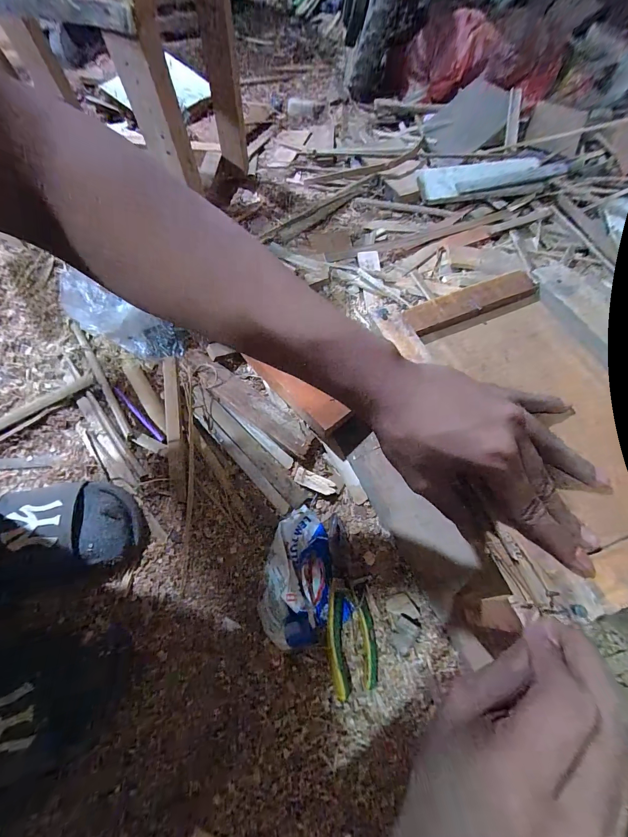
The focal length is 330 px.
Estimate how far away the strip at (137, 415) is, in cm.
48.1
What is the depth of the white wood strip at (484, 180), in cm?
71.1
